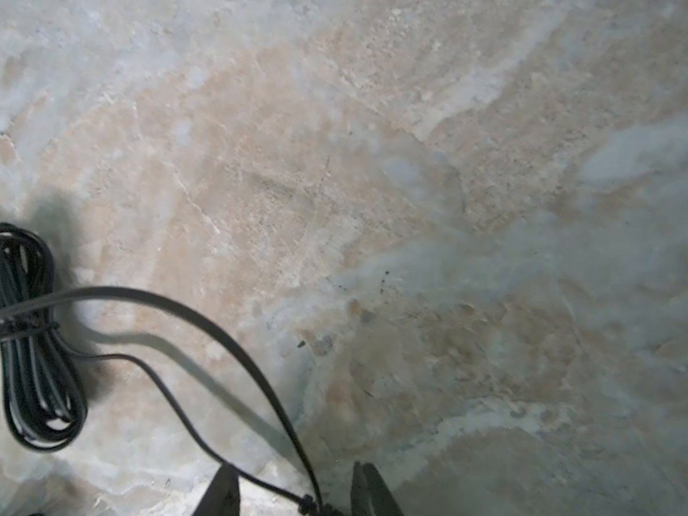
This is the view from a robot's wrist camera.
Prompt: How far off is the spot at pixel (92,175) from whoever took this picture? A rough figure will do.
Response: 5 inches.

Prompt: How far is the spot at pixel (664,332) from where the picture was taken? A rough figure will do.
Response: 4 inches.

Prompt: The spot at pixel (539,11) is less than 10 inches from camera, true? Answer yes or no.
Response: Yes.

Prompt: What's the camera's distance to the spot at pixel (277,507)? A rough figure will do.
Response: 4 inches.

Prompt: Measure how far the spot at pixel (142,504) and the spot at pixel (680,341) are from each other. A rough figure will do.
Response: 6 inches.

